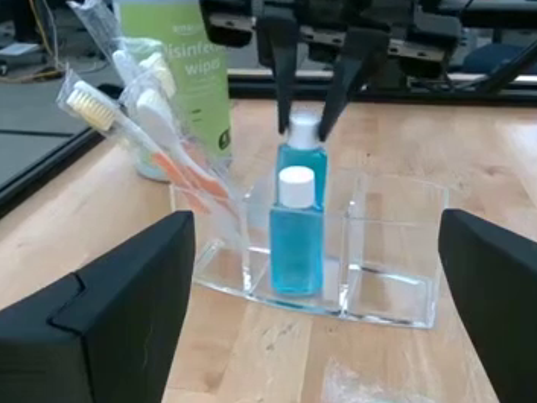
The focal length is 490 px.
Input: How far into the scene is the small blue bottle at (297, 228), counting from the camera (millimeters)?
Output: 315 millimeters
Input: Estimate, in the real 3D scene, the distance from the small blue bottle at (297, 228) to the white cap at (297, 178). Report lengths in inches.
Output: 1.3 inches
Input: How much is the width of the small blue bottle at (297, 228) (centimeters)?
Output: 3.5 centimeters
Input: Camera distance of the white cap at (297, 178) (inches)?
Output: 12.2 inches
